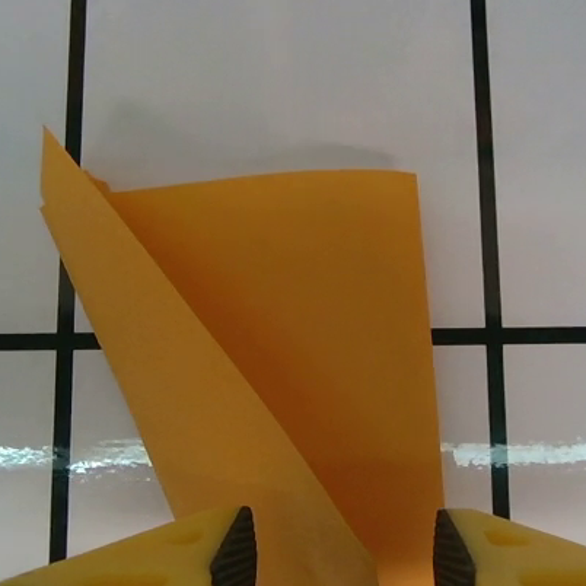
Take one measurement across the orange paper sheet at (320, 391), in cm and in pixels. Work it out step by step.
True size ≈ 6.7 cm
Edges: (130, 407), (432, 383)
Size in the image = √((432 − 130)² + (407 − 383)²) = 303 px
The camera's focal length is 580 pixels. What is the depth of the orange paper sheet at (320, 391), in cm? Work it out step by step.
Distance = focal length × true size ÷ size in the image = 580 × 6.7 ÷ 303 = 12.8 cm
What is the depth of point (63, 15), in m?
0.142
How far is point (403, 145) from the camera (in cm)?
13.9
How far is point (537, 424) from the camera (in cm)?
13.3
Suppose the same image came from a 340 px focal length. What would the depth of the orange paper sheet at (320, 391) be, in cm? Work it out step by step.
Distance = focal length × true size ÷ size in the image = 340 × 6.7 ÷ 303 = 7.5 cm
